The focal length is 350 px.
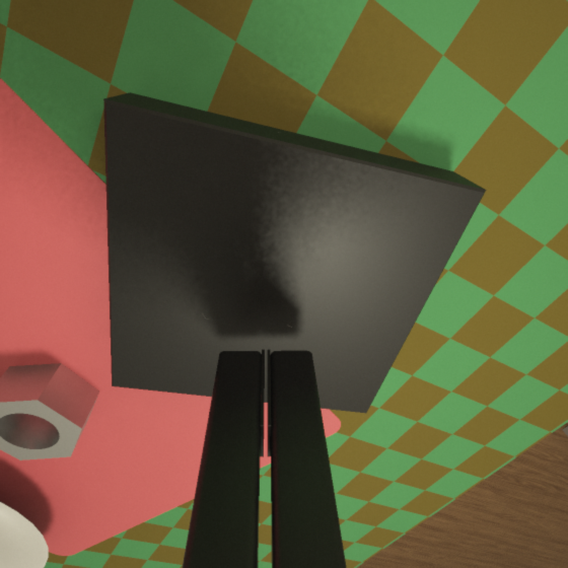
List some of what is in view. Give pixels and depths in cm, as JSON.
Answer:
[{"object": "nut", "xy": [47, 401], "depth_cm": 14.3}, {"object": "box", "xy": [266, 249], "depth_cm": 10.8}]

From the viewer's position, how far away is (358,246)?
0.110 m

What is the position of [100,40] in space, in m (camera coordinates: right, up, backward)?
(-0.050, 0.067, -0.097)

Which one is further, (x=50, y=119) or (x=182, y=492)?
(x=182, y=492)

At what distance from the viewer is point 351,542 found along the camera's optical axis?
0.271 m

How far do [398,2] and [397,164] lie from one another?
42 mm

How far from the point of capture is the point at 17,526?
0.204 metres

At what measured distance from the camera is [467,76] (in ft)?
0.351

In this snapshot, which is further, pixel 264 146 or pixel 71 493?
pixel 71 493

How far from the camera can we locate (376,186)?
0.328 feet

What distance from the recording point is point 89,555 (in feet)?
0.839

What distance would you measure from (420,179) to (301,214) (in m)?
0.035

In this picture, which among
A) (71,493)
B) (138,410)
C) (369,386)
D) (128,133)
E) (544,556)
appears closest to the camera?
(128,133)

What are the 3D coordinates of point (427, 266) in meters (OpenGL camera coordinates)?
(0.047, 0.006, -0.115)

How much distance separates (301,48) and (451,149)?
0.058 metres

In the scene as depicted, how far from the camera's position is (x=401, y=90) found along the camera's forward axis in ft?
0.354

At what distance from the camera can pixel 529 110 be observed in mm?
113

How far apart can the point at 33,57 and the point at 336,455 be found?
0.222m
